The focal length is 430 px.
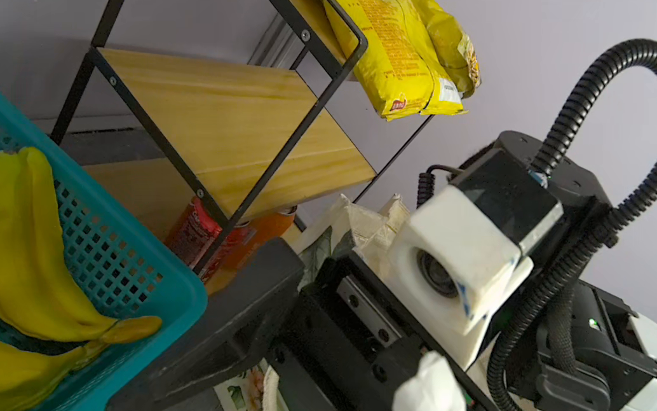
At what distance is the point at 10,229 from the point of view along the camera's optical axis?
40.9 cm

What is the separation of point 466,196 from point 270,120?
464mm

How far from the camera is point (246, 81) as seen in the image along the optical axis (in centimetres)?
59.2

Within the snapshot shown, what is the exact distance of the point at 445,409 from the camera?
0.08m

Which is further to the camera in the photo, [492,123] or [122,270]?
[492,123]

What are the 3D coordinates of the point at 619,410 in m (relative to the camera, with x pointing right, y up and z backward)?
(0.178, -0.118, -0.224)

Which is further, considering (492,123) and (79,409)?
(492,123)

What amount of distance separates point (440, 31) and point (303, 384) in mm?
359

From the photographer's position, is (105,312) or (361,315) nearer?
(361,315)

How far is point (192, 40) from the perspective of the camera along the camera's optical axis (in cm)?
69.6

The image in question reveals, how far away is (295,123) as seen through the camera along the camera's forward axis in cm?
59.9

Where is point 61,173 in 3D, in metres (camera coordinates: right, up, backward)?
(-0.227, 0.024, -0.449)

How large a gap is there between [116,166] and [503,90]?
53.8cm

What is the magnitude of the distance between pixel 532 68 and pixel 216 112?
43.8cm

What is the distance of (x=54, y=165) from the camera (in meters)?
0.45

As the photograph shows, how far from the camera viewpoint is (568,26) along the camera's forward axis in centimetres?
56.6

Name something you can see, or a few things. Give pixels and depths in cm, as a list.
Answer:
- teal basket (126, 268): 45.4 cm

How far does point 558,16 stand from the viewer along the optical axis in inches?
22.46
